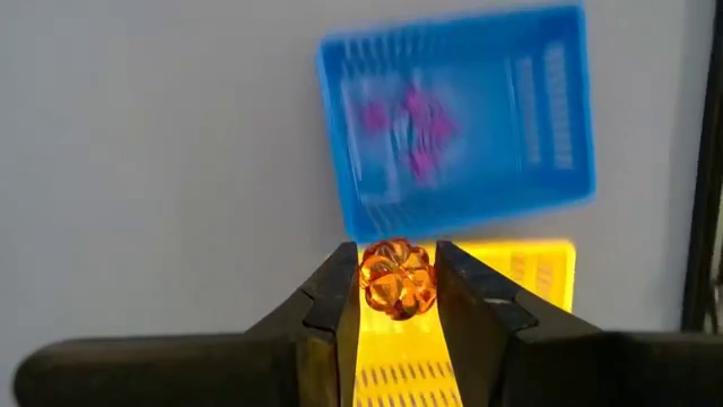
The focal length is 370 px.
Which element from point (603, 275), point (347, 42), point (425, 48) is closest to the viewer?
point (347, 42)

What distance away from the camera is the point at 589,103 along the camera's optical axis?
21.0cm

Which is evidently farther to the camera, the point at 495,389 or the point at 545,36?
the point at 545,36

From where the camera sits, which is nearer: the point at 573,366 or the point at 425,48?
the point at 573,366

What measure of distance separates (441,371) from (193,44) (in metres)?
0.279

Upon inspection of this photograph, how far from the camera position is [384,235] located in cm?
20.6

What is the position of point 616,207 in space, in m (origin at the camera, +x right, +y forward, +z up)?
(0.202, 0.283, -0.004)

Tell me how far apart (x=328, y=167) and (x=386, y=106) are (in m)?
0.057

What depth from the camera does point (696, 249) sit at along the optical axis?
0.961ft

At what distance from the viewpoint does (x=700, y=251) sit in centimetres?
29.1

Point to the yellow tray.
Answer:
(514, 271)

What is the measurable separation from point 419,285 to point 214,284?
7.68 inches

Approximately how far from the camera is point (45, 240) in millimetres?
231

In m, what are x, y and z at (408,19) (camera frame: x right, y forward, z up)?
(0.034, 0.243, 0.121)

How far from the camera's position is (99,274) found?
23.8 centimetres

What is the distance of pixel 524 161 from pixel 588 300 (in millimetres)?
130

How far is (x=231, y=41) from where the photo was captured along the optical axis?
0.755 feet

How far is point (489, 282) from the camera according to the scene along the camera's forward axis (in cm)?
7.7
